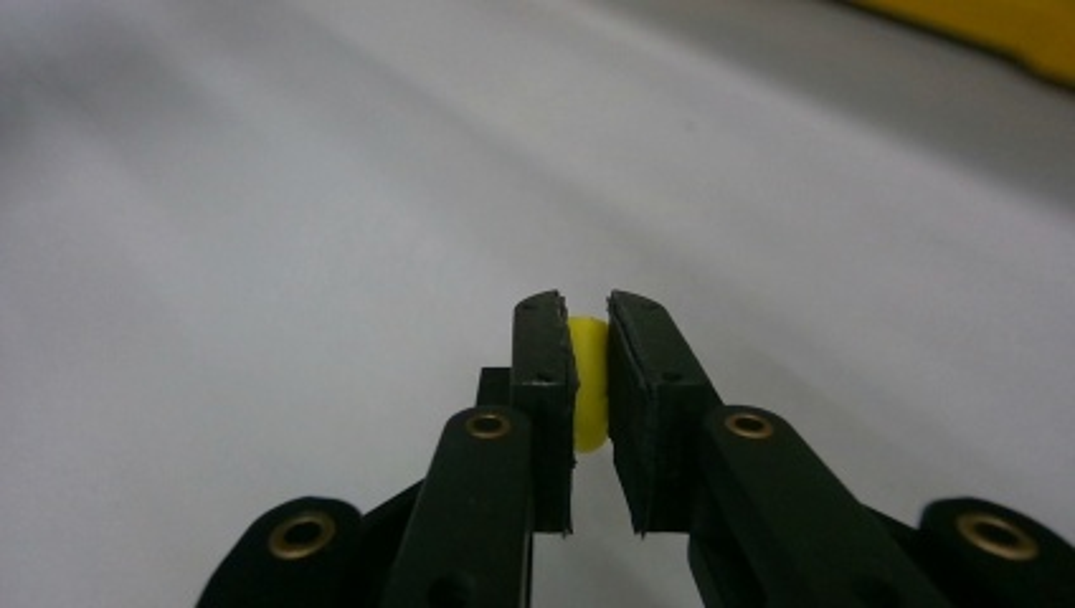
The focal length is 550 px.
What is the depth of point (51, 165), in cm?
20.7
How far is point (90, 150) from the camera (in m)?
0.21
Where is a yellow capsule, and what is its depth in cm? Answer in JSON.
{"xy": [586, 328], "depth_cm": 9.5}
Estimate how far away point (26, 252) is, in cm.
18.4
